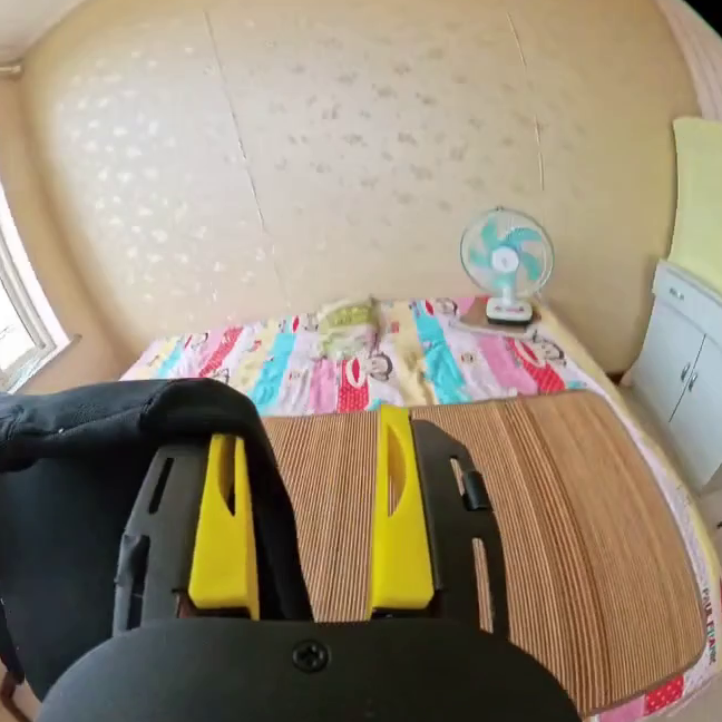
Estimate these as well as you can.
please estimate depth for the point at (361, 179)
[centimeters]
120.6 cm, roughly.
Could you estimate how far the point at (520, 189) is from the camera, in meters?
1.168 m from the camera.
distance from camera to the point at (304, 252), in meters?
Roughly 1.371 m.
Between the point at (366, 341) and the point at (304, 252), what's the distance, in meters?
Best guess: 0.536 m.
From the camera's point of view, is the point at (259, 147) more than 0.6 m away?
Yes
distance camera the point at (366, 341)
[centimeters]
116.6 cm or so.
